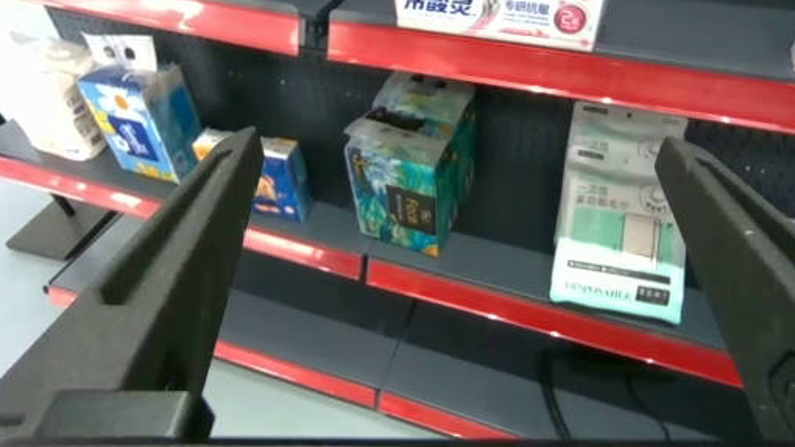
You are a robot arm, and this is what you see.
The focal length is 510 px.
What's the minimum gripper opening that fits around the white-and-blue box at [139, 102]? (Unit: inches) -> I'd estimate 6.0 inches.
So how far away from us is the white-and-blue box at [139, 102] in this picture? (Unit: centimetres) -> The depth is 78.6 centimetres.
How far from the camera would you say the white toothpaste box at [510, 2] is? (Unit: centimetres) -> The depth is 45.3 centimetres.
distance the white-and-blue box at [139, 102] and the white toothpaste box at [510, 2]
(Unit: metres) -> ~0.612 metres
